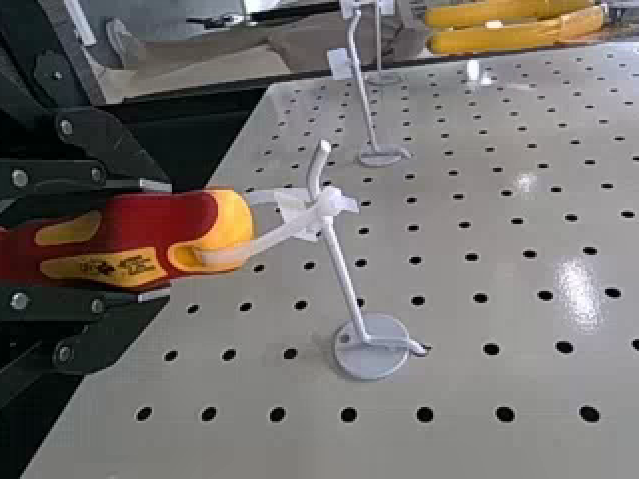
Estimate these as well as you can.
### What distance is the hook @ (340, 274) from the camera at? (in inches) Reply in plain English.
The camera sees the hook @ (340, 274) at a depth of 6.4 inches.

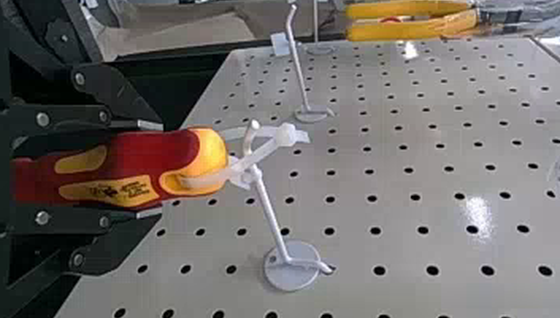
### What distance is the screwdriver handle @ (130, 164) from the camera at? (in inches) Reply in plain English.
The camera sees the screwdriver handle @ (130, 164) at a depth of 5.0 inches.

